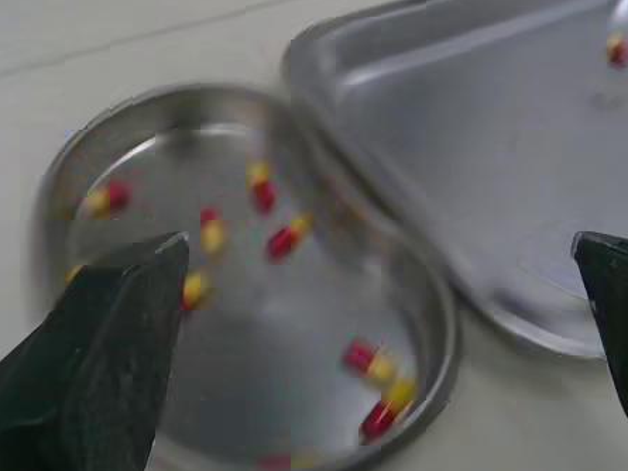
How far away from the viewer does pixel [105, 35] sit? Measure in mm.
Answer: 310 millimetres.
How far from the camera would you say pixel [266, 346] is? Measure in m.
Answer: 0.19 metres.
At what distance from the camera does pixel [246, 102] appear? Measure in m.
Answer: 0.25 metres.
